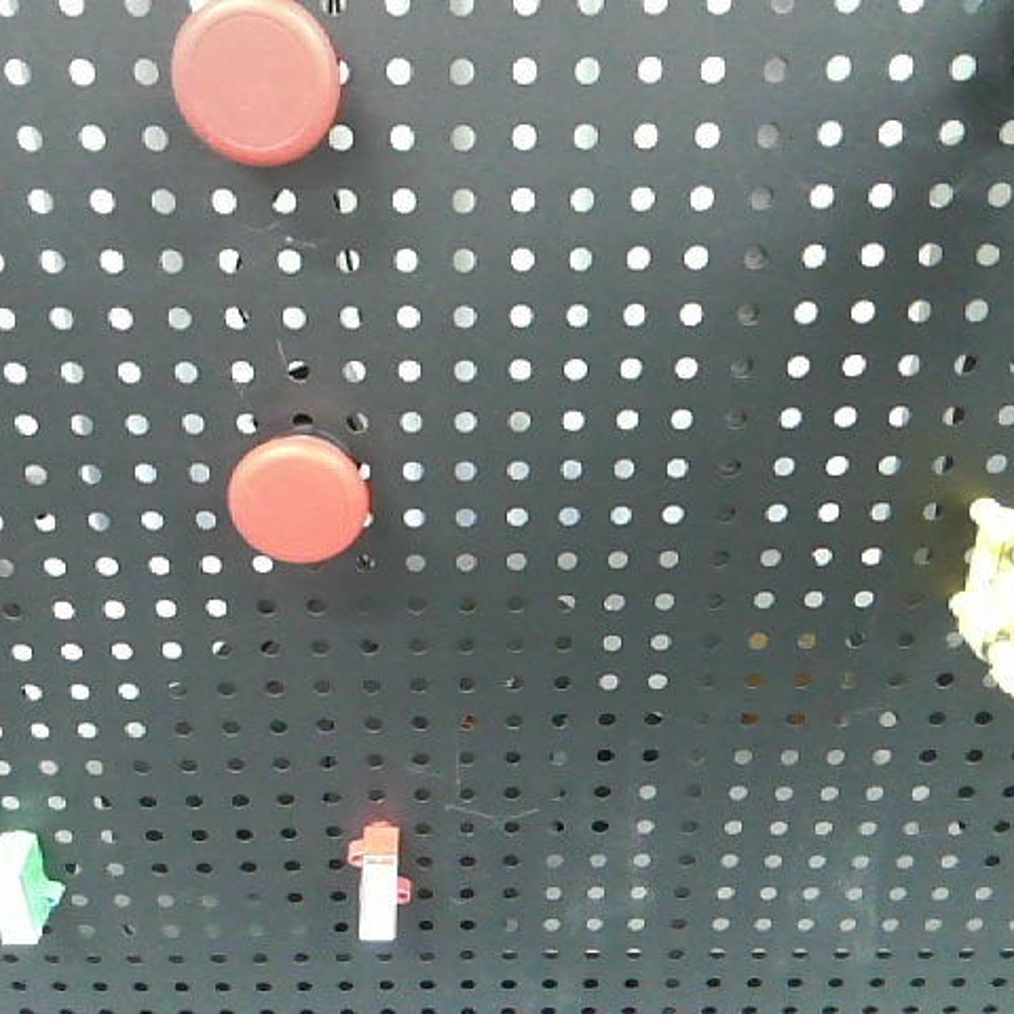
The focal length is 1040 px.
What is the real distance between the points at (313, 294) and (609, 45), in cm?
10.0
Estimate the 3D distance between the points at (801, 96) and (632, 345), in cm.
7.6
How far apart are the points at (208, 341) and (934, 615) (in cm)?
24.2
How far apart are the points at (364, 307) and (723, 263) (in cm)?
9.9
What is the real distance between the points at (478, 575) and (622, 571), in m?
0.045
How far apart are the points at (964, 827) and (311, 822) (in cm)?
23.4
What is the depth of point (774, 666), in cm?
34.4
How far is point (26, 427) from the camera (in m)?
0.303
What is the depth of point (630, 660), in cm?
34.1
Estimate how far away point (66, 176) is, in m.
0.272
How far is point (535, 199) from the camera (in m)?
0.276
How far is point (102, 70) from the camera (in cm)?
26.1
